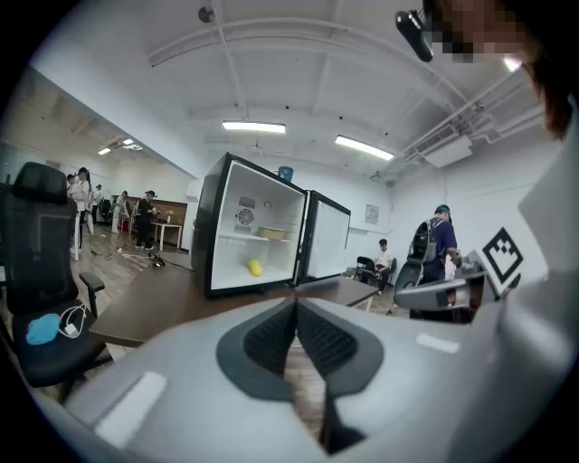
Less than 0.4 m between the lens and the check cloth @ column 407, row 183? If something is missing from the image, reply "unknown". unknown
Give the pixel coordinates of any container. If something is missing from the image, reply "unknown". column 272, row 234
